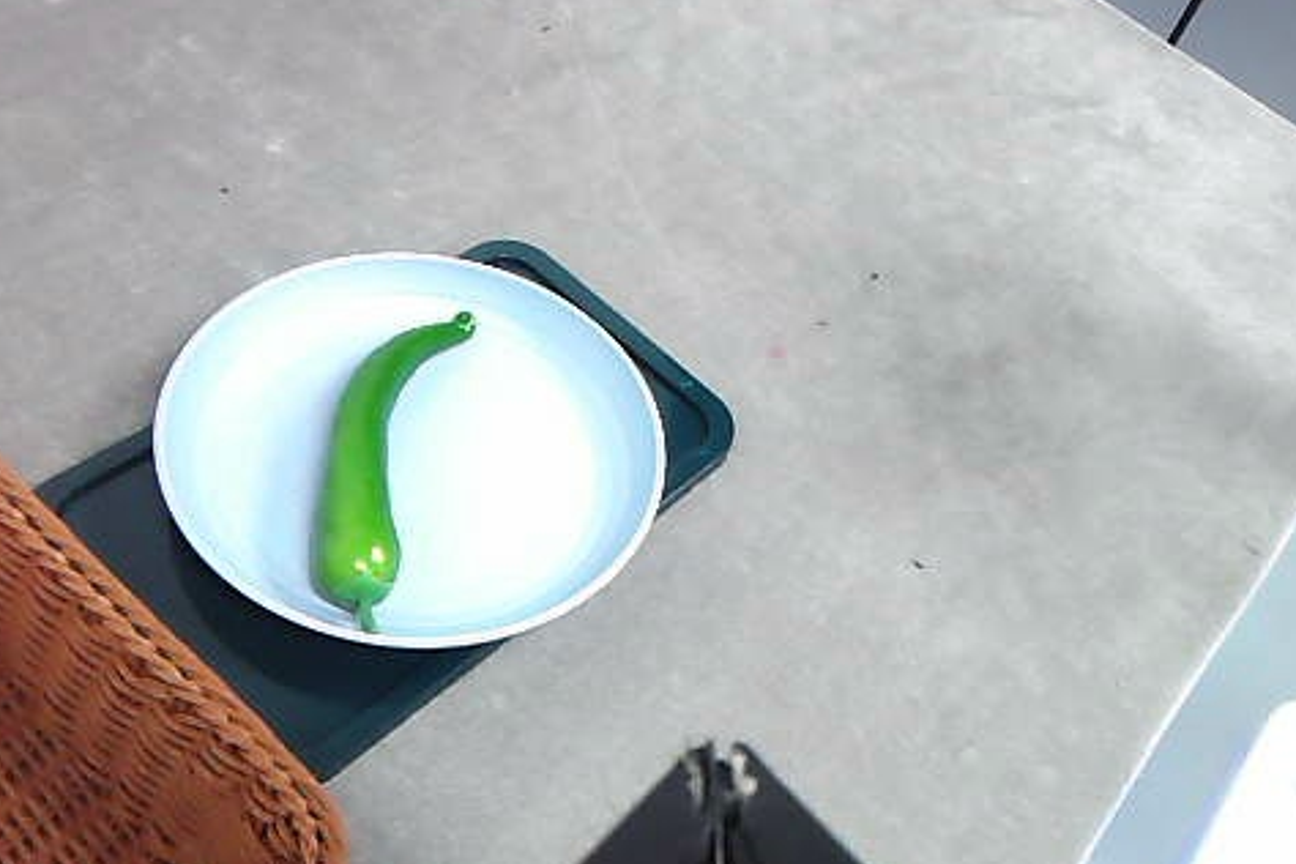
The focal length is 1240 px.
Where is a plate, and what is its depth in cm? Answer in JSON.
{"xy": [526, 436], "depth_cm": 55.9}
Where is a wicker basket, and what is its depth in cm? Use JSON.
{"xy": [88, 846], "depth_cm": 41.0}
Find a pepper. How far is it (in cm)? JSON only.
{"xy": [356, 559], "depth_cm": 47.8}
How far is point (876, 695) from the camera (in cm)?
52.7
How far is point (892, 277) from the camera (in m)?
0.687
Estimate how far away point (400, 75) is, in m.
0.686
